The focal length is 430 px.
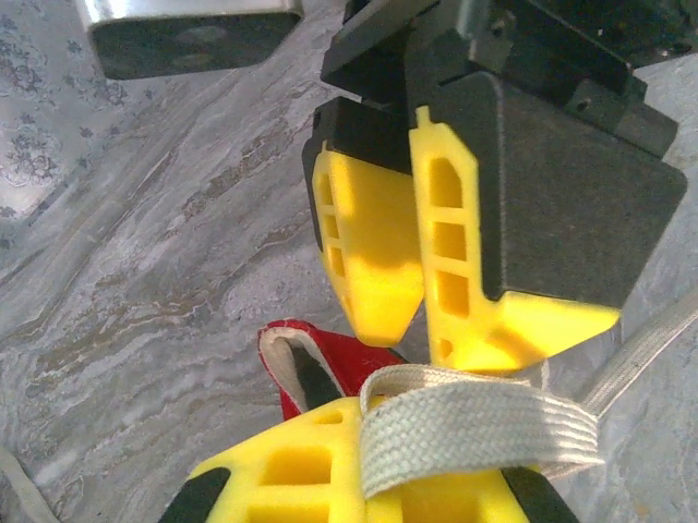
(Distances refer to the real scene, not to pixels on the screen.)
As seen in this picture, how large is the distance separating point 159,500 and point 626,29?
0.269 m

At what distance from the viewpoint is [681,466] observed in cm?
15.9

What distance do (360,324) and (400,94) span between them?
71mm

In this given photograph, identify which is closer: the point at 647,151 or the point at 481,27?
the point at 481,27

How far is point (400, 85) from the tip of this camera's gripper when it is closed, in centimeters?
8.9

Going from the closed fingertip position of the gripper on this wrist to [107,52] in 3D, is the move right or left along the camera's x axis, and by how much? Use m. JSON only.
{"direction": "left", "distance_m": 0.054}

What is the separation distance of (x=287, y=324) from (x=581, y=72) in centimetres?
12.2

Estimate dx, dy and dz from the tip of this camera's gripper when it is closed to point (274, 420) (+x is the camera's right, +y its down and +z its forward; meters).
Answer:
(-0.044, 0.049, 0.133)

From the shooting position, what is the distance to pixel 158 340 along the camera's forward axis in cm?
28.5

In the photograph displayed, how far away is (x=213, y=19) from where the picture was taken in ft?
0.288

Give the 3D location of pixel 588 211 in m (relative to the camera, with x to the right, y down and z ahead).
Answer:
(0.044, -0.010, 0.080)

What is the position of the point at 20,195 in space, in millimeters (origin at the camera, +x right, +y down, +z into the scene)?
(-347, -69, 439)

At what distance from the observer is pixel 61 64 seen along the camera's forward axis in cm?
44.2

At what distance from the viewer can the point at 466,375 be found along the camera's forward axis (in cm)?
9.0

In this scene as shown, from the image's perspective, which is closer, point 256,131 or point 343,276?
point 343,276

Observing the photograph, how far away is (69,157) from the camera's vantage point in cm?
46.7

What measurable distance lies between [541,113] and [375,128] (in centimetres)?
6.7

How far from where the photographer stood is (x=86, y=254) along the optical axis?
0.370 m

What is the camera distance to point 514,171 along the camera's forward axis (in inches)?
2.81

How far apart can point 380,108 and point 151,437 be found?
0.224 metres

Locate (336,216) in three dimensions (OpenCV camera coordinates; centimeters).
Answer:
(-0.5, -1.4, 13.1)

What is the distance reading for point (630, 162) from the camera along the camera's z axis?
3.30 inches

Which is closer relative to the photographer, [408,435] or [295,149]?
[408,435]

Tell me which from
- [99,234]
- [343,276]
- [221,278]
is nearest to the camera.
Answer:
[343,276]

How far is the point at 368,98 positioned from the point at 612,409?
15.9 centimetres

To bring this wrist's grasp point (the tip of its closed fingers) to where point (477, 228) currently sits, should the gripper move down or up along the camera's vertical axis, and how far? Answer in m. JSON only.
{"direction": "up", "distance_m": 0.041}

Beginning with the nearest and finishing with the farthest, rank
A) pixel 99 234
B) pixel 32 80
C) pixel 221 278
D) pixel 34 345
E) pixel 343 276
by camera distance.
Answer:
1. pixel 343 276
2. pixel 221 278
3. pixel 34 345
4. pixel 99 234
5. pixel 32 80
